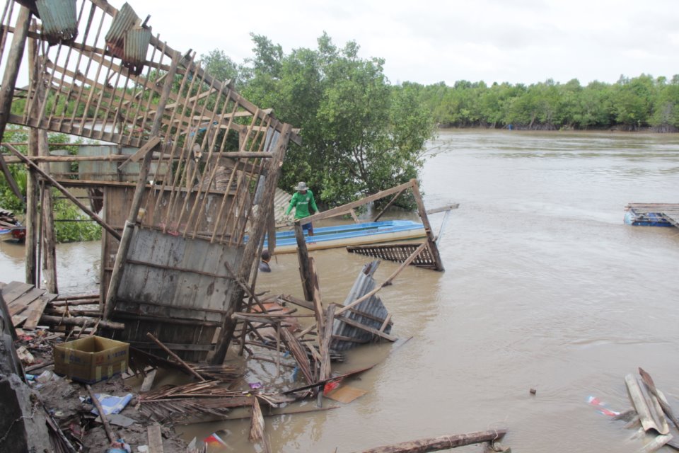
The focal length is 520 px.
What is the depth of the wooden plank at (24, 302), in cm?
520.3
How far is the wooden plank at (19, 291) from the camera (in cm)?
540.6
